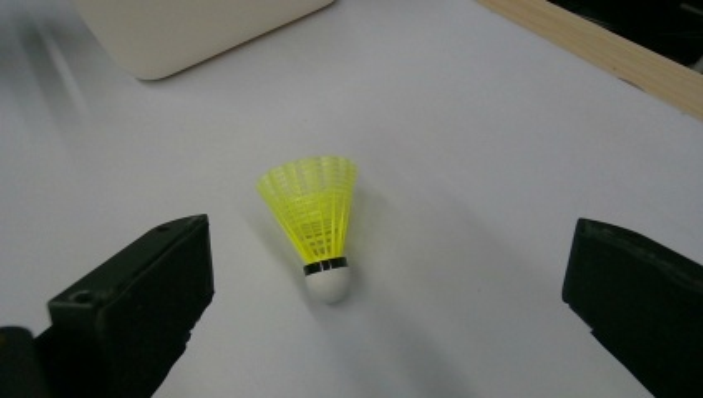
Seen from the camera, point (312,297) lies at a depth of 0.22 m.
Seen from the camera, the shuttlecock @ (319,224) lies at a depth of 0.21 m.
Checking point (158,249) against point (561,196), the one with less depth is point (158,249).
